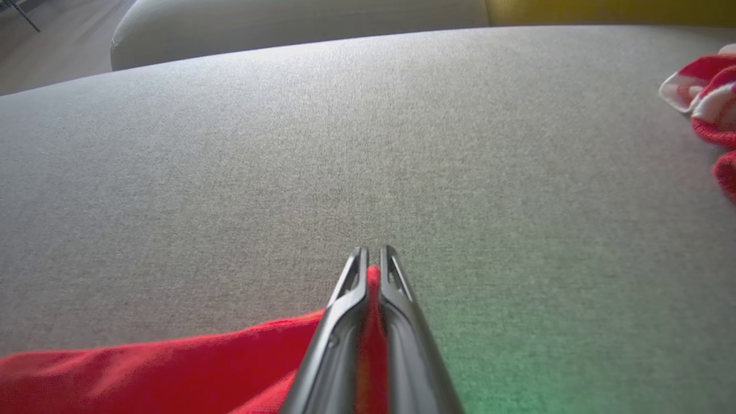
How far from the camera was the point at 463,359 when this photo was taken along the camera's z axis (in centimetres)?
9.3

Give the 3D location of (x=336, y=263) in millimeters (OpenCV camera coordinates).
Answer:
(-13, 23, 114)

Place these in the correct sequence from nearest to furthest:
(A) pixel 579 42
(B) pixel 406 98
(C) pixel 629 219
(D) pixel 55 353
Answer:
(D) pixel 55 353
(C) pixel 629 219
(B) pixel 406 98
(A) pixel 579 42

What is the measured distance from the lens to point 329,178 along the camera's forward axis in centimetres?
13.9

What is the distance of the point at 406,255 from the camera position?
4.48 inches

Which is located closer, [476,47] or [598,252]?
[598,252]

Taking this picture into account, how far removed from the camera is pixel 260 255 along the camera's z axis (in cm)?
11.9

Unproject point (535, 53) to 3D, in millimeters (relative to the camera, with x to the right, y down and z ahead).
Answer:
(117, -106, 195)

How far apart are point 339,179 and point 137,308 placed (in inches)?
3.91

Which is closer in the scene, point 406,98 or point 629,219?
point 629,219

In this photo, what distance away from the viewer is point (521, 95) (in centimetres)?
16.6

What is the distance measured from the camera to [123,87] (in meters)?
0.215

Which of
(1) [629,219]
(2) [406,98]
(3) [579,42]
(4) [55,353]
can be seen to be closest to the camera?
(4) [55,353]

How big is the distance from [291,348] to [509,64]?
0.210 meters

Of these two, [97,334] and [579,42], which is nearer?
[97,334]

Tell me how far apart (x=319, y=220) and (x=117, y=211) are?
0.347 feet

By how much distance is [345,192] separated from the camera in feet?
0.438

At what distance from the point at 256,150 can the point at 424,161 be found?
0.089m

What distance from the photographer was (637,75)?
17.4cm

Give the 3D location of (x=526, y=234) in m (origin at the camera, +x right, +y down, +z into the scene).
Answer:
(0.064, 0.012, 0.115)

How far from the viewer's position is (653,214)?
116 mm

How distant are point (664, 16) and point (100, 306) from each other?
0.534 m

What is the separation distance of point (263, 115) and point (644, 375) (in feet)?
0.675
